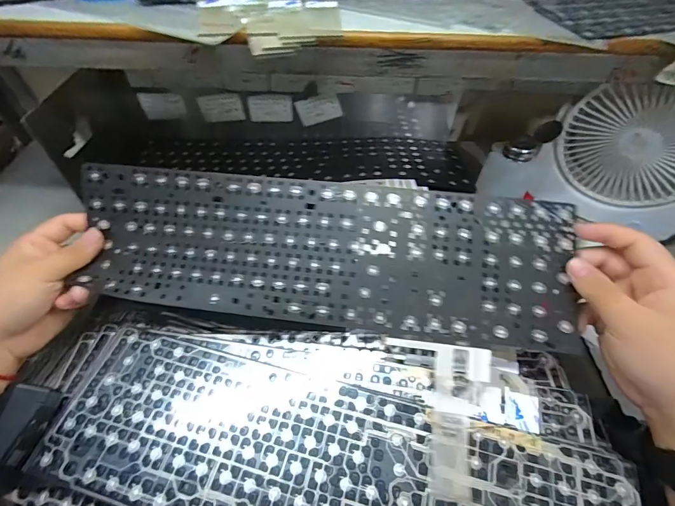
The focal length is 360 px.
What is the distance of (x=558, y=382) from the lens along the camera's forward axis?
0.976ft

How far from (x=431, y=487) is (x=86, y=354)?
0.31 m

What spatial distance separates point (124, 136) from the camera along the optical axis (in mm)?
497

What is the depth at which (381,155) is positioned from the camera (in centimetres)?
49.7

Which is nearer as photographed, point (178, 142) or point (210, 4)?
point (210, 4)

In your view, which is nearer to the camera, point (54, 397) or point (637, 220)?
point (54, 397)

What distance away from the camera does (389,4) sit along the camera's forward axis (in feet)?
1.07

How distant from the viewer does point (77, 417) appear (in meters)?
0.28

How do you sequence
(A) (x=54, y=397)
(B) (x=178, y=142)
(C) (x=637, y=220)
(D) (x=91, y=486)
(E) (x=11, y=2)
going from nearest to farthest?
(D) (x=91, y=486)
(A) (x=54, y=397)
(E) (x=11, y=2)
(C) (x=637, y=220)
(B) (x=178, y=142)

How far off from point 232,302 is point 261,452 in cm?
12.0

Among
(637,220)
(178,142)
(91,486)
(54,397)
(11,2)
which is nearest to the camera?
(91,486)

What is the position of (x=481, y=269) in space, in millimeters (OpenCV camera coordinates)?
(118, 13, 293)

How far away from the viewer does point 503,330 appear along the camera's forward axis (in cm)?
28.2

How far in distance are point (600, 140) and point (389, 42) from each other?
0.34 meters

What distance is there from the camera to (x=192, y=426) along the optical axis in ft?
0.92

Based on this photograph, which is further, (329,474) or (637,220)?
(637,220)

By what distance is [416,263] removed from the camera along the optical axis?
0.30 metres

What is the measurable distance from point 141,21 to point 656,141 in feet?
1.78

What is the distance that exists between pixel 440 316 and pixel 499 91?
0.50 metres

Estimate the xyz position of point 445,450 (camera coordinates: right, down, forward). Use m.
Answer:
(0.081, 0.148, 0.267)

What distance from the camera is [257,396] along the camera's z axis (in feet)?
0.97

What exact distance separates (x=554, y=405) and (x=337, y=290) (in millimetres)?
197

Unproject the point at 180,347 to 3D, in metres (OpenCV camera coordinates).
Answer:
(-0.142, 0.085, 0.322)
